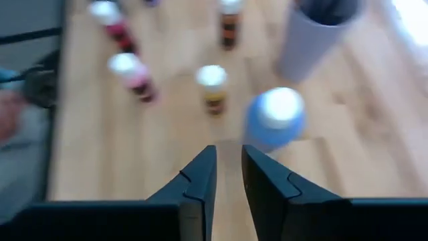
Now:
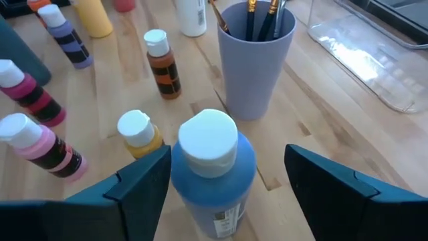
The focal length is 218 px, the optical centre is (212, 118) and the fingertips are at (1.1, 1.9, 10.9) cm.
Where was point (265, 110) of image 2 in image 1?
[310, 76]
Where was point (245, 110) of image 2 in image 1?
[293, 73]
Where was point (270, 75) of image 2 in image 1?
[323, 52]
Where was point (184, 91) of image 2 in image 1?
[241, 44]
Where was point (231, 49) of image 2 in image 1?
[298, 27]
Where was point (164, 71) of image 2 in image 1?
[230, 27]
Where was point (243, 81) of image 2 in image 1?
[299, 52]
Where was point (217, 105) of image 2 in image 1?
[268, 62]
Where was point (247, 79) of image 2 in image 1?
[303, 52]
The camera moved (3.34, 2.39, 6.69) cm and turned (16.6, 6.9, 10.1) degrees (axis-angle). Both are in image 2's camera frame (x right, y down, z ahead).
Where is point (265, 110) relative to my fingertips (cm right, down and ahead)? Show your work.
Same point in image 1: (310, 76)
Lens distortion: small, but the point shifts too little to triangulate reliably
Estimated depth ≈ 29.8 cm
Right of the camera ≈ 7.4 cm
Down from the camera ≈ -1.1 cm
Offset = (right, down, depth) - fingertips = (7.4, -1.1, 29.8) - (1.1, 1.9, 10.9) = (6.3, -3.0, 18.9) cm
Between the fingers? no
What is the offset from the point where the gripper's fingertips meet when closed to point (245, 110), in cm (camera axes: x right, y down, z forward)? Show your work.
Same point in image 1: (293, 73)
Lens distortion: small
Corrected for the turn = (293, 73) rotated by (-16.6, -6.9, -10.1) degrees = (260, 127)
Shift in y = 127 - 110 = 17 px
Pixels from centre = 127 - 118 = 9 px
Depth = (focal length · move down - pixels from centre · move ahead) / shift = (218 · 2.39 - 9 · 6.69) / 17 = (521.02 - 60.21) / 17 = 460.81 / 17 = 27.1 cm
Right of the camera = (x - centre x) · depth / focal length = (245 - 212) · 27.1 / 218 = 4.1 cm
Down from the camera = (y - centre y) · depth / focal length = (110 - 118) · 27.1 / 218 = -1.0 cm
Offset = (right, down, depth) - fingertips = (4.1, -1.0, 27.1) - (1.1, 1.9, 10.9) = (3.0, -2.9, 16.2) cm
Between the fingers? no
